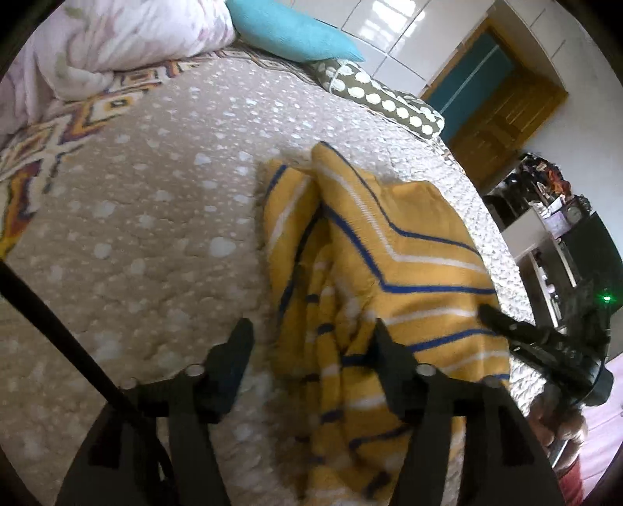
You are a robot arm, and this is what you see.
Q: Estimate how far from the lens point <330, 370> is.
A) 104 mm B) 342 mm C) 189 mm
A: A
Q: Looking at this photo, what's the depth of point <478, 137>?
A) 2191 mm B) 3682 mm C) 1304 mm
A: A
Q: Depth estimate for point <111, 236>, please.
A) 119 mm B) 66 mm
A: A
